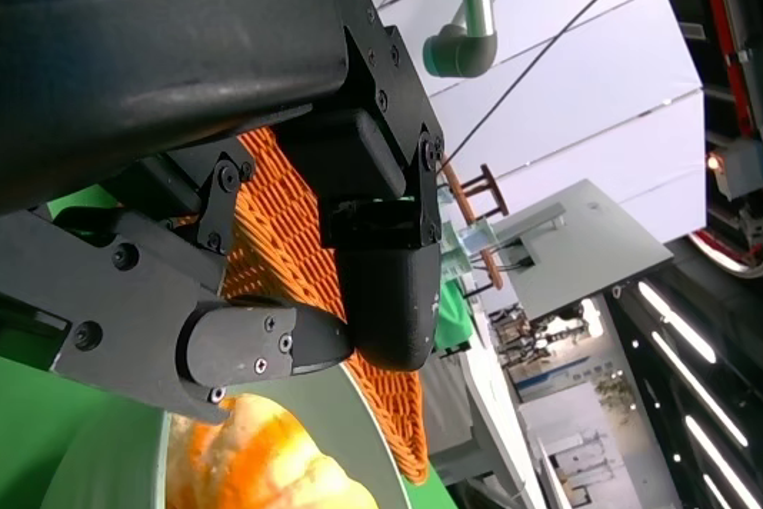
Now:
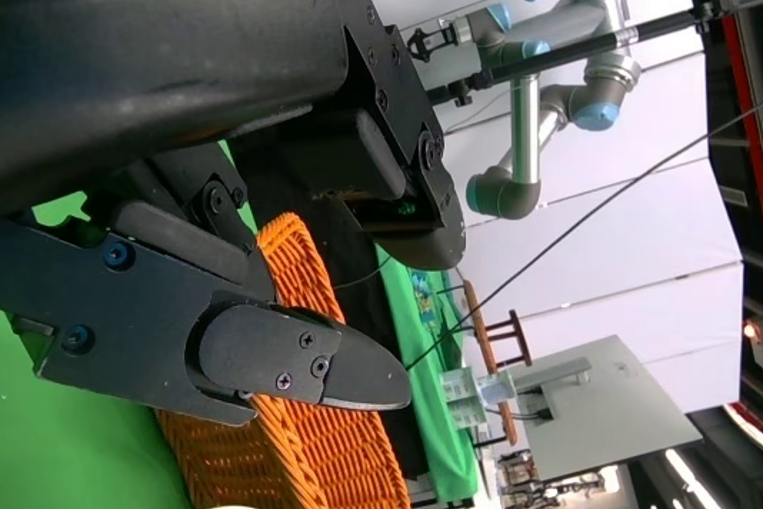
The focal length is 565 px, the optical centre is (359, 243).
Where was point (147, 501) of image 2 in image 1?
hidden
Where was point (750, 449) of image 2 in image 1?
[718, 274]
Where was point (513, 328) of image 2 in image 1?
[487, 181]
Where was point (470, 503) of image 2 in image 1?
[467, 346]
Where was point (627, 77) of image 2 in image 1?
out of view
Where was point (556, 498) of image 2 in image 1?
[546, 348]
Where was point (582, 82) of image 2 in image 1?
out of view
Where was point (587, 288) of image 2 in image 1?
[555, 138]
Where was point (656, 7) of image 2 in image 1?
out of view
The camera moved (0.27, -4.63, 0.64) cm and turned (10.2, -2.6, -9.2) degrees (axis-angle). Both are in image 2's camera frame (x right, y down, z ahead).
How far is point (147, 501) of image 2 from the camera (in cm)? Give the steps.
Same point in image 1: hidden, so can't triangulate
Depth: about 30.2 cm
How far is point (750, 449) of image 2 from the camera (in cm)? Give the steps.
Same point in image 1: (718, 274)
Lens distortion: small
Without the rotation = (718, 274) rotated by (-10.2, 2.6, 9.2) degrees = (750, 443)
Shift in y = 443 - 449 = -6 px, too small to triangulate
Depth: about 418.1 cm
